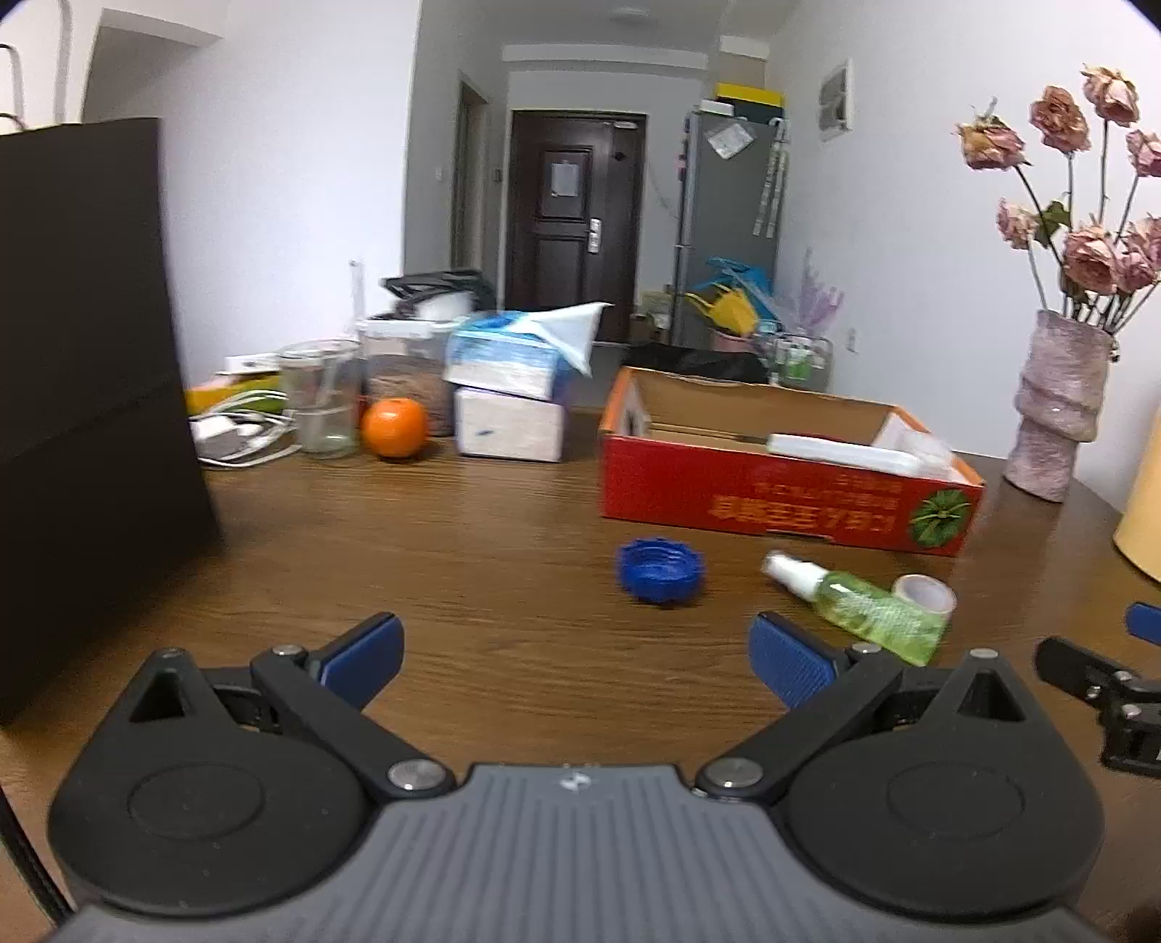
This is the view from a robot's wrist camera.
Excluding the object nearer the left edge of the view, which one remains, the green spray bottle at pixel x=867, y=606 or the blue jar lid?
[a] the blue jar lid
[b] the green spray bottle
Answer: [b]
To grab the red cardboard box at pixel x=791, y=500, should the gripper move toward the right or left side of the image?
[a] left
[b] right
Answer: [b]
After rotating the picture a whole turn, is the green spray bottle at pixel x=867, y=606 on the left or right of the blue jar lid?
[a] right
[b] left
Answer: [a]
